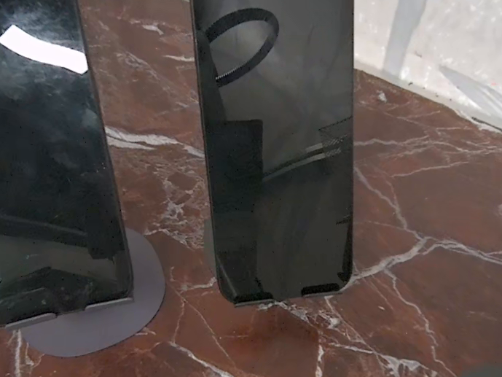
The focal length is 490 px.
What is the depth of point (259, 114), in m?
0.227
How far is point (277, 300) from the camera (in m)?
0.259
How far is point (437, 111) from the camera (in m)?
0.396
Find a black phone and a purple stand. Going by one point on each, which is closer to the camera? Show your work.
Black phone: at (273, 9), depth ≈ 21.3 cm
Purple stand: at (89, 330), depth ≈ 26.8 cm
Compare the depths: 21.3 < 26.8
Closer: black phone
